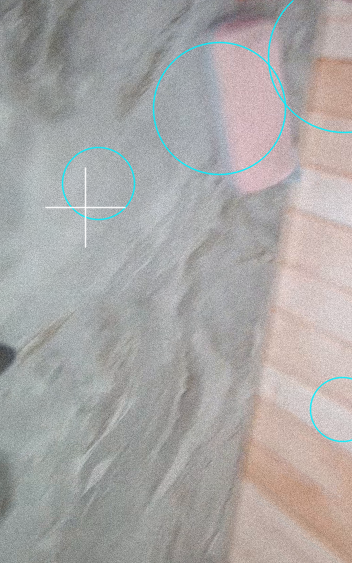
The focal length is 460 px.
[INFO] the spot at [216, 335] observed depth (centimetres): 55.2
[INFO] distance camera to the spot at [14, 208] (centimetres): 35.1
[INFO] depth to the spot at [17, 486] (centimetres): 46.7
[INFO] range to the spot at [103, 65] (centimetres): 33.7
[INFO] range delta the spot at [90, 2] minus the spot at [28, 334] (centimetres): -9.8
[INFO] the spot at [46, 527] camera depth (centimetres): 51.0
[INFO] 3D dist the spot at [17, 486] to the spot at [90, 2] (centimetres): 40.4
